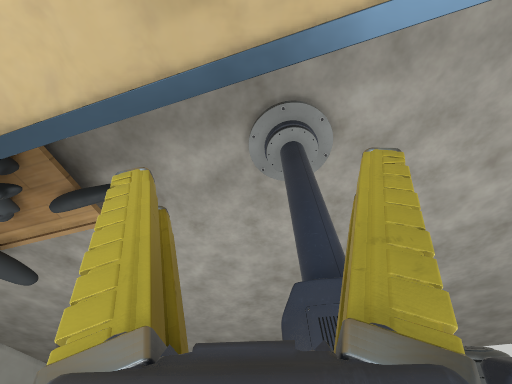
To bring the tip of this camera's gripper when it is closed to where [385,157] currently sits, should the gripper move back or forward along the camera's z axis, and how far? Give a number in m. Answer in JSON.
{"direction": "back", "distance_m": 0.031}

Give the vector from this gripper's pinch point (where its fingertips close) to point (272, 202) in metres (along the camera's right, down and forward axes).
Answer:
(0.130, 0.086, 1.657)

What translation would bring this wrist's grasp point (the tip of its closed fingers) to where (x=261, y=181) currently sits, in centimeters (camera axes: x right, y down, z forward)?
(4.0, -7.4, 154.1)

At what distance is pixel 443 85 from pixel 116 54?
161.8cm

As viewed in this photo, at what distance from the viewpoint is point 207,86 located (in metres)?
0.479

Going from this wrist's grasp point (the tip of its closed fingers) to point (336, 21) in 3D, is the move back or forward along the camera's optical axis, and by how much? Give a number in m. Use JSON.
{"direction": "forward", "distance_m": 0.267}

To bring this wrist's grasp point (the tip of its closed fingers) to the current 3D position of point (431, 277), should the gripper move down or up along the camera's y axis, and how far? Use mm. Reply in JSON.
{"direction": "down", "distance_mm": 26}

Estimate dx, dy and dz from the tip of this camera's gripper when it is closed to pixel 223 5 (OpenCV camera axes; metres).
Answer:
(-0.059, -0.334, 0.266)

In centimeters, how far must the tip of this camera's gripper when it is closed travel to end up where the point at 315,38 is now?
41.6

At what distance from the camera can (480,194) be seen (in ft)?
5.729

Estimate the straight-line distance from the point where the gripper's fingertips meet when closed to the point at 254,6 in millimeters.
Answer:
426

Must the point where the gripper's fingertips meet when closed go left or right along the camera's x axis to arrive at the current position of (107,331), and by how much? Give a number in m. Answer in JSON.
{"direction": "left", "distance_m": 0.039}

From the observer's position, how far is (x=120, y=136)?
1489 mm

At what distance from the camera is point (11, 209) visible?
153.0 cm

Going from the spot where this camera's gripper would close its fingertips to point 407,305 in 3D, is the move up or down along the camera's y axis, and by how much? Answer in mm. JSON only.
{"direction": "down", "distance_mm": 31}

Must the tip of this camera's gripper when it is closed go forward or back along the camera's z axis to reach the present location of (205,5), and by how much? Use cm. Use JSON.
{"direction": "forward", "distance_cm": 26.7}

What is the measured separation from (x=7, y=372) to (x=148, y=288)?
561.0 centimetres

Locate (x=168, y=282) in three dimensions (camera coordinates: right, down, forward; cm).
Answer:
(-4.0, 4.2, 10.6)

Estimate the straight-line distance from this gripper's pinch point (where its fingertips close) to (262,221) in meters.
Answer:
1.796

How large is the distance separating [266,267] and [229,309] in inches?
36.89
